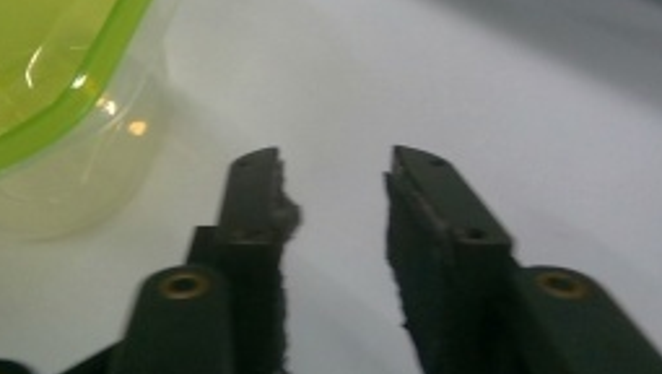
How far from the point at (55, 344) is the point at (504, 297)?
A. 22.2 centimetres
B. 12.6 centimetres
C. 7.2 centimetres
B
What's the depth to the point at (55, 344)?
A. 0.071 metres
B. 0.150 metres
B
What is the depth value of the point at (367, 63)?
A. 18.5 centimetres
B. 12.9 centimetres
A
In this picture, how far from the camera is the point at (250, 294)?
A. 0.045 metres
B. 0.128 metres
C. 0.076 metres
C
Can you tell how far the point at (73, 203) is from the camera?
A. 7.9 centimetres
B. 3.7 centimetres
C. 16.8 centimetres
C
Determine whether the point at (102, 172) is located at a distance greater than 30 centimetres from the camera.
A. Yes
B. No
B
